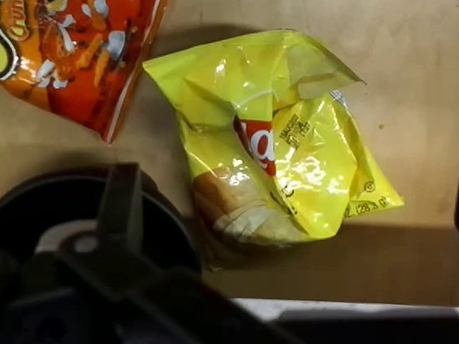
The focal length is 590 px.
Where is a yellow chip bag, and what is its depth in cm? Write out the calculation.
Location: (285, 173)
Opposite edges: (189, 166), (347, 110)
Size in the image = √((347 − 189)² + (166 − 110)²) = 168 px
Physical size ≈ 10.0 cm
Depth = focal length × physical size / size in the image = 590 × 10.0 / 168 = 35.1 cm
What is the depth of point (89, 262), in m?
0.110
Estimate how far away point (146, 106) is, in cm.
34.3
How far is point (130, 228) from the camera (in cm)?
12.9
